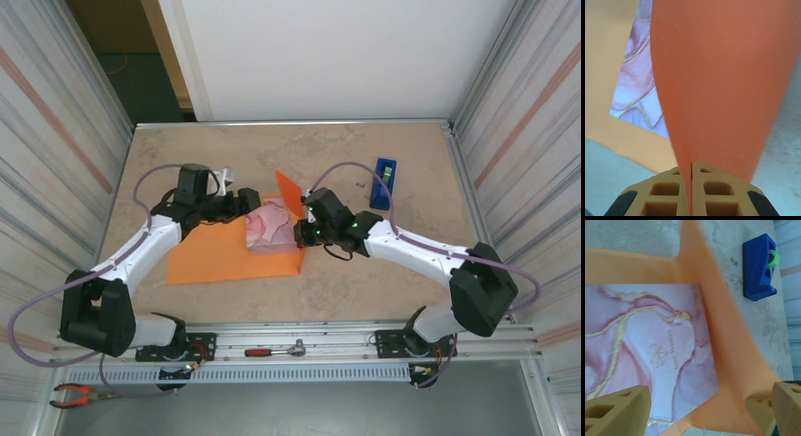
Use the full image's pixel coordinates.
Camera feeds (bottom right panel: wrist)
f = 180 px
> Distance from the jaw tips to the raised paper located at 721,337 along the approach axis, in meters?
0.13 meters forward.
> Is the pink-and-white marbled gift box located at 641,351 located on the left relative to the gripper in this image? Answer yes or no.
Yes.
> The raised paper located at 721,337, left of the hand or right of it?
Hmm, right.
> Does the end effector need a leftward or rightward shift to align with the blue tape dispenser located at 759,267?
My answer: right.
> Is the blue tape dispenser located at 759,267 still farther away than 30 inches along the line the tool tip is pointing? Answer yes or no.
No.
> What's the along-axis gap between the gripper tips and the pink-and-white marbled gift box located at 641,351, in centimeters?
7 centimeters.
